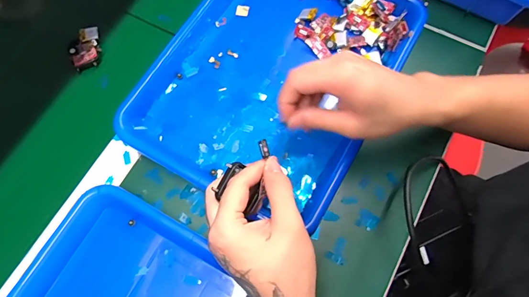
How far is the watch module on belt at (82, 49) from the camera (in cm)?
43.9
